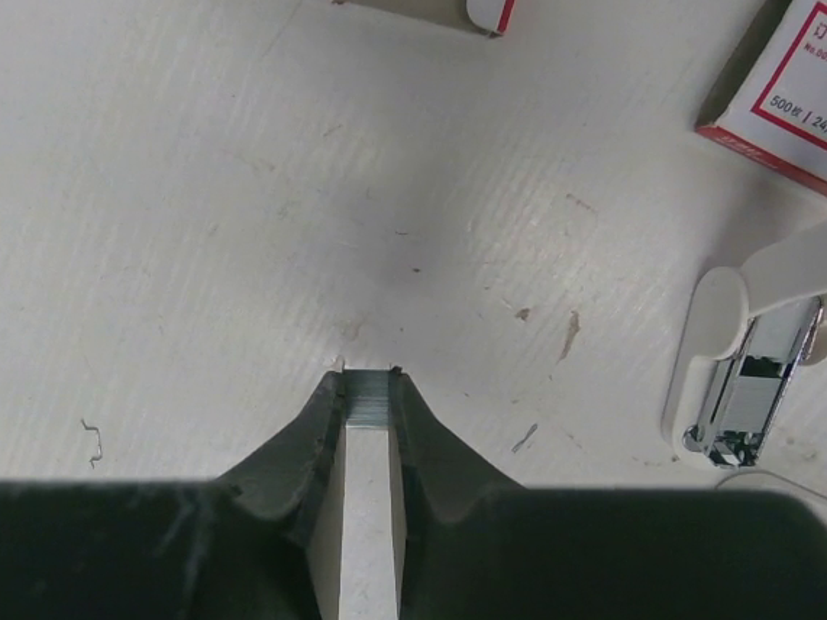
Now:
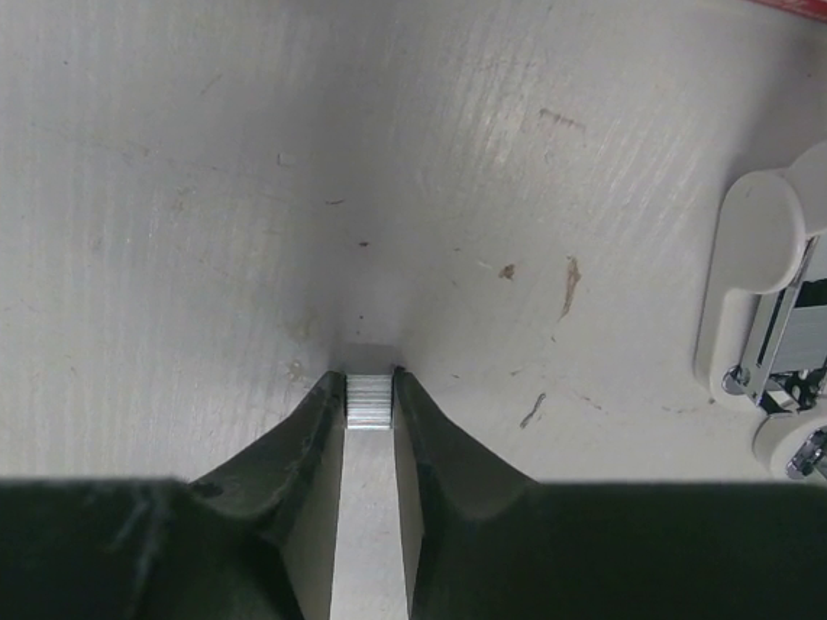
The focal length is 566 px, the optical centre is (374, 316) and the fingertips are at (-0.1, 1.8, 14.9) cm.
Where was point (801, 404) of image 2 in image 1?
[743, 463]
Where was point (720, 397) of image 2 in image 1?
[680, 453]
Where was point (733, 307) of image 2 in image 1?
[695, 373]
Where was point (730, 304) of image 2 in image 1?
[693, 370]
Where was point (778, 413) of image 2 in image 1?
[723, 465]
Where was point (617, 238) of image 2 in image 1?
[612, 303]
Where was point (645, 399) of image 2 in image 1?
[619, 446]
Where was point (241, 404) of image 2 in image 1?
[286, 385]
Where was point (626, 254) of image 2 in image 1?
[617, 317]
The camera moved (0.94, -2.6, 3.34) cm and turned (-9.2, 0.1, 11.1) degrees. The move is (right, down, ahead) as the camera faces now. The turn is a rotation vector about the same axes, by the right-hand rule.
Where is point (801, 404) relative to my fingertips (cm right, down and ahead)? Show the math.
Match in image 1: (743, 463)
Lens distortion: small
Without the rotation = (743, 463) rotated by (9.2, -0.1, -11.1) degrees = (747, 298)
Shift in y = 298 - 404 = -106 px
Pixels from centre = 298 - 316 = -18 px
Depth = (focal length * move down - pixels from centre * move ahead) / shift = (566 * (-2.6) - (-18) * 3.34) / (-106) = (-1471.6 - (-60.12)) / (-106) = -1411.48 / (-106) = 13.3 cm
Right of the camera: about 10.2 cm
Down from the camera: about 2.1 cm
Offset = (right, down, depth) - fingertips = (10.2, 2.1, 13.3) - (-0.1, 1.8, 14.9) = (10.3, 0.3, -1.6) cm
If I closed now, would that point be between the fingertips? no
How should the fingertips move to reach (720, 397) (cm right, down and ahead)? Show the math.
Match in image 1: (680, 453)
Lens distortion: small
Without the rotation = (680, 453) rotated by (9.2, -0.1, -11.1) degrees = (685, 300)
Shift in y = 300 - 397 = -97 px
Pixels from centre = 300 - 316 = -16 px
Depth = (focal length * move down - pixels from centre * move ahead) / shift = (566 * (-2.6) - (-16) * 3.34) / (-97) = (-1471.6 - (-53.44)) / (-97) = -1418.16 / (-97) = 14.6 cm
Right of the camera = (x - centre x) * depth / focal length = (720 - 374) * 14.6 / 566 = 8.9 cm
Down from the camera = (y - centre y) * depth / focal length = (397 - 316) * 14.6 / 566 = 2.1 cm
Offset = (right, down, depth) - fingertips = (8.9, 2.1, 14.6) - (-0.1, 1.8, 14.9) = (9.0, 0.3, -0.3) cm
If I closed now, would that point be between the fingertips? no
